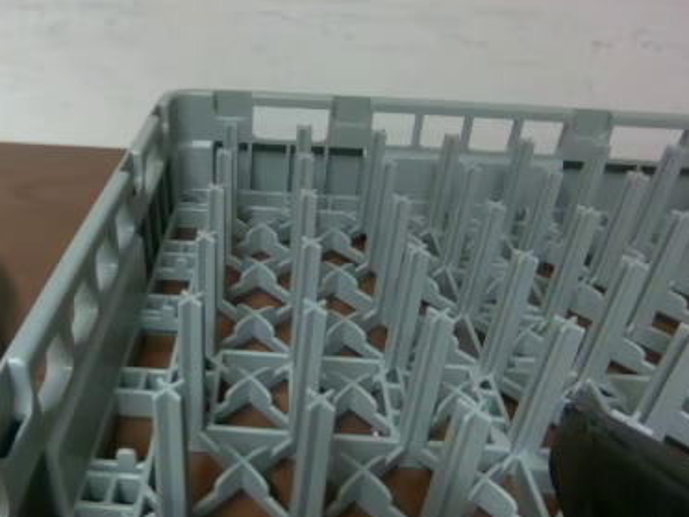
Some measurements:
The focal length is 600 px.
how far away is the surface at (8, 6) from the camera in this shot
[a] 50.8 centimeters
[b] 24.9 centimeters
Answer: [a]
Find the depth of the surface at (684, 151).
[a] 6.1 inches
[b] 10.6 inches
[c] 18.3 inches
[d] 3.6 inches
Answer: [c]
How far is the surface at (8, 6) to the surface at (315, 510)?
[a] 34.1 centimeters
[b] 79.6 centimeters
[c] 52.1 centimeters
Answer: [c]
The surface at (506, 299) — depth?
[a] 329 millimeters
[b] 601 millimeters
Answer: [a]
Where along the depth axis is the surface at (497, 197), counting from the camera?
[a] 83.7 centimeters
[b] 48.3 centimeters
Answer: [b]
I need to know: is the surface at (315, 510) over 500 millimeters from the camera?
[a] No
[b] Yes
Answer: [a]
